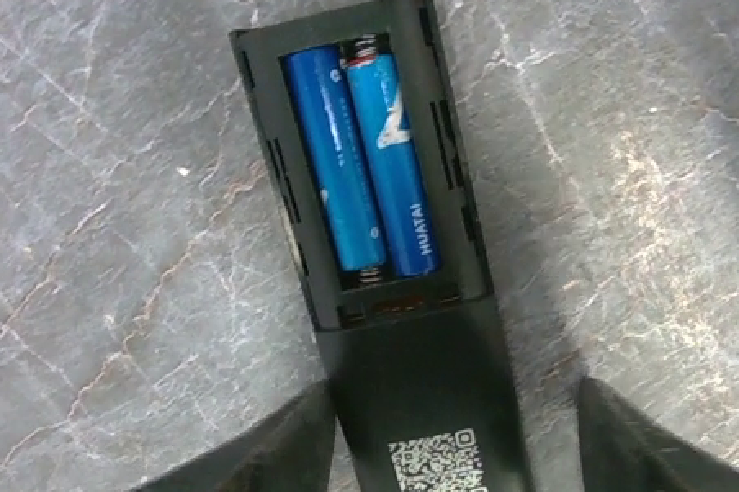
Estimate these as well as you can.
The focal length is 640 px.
Give an estimate of the overall length of the blue battery near 314,74.
It measures roughly 0.045 metres.
